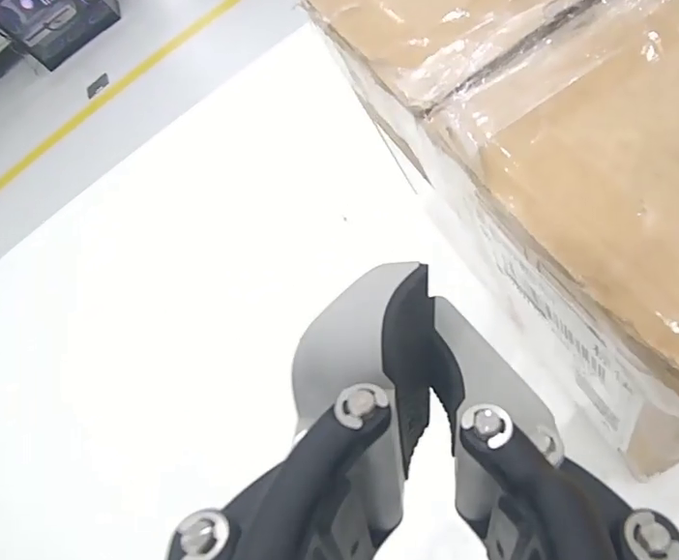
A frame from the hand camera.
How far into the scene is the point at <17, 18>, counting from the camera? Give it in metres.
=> Depth: 2.473 m.
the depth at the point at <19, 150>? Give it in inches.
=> 92.9 in or so.
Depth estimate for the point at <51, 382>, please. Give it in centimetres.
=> About 45.3 cm.
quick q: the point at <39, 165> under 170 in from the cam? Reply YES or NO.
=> YES
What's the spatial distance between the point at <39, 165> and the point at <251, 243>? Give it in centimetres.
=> approx 218.3 cm
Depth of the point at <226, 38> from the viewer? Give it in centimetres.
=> About 197.8 cm.
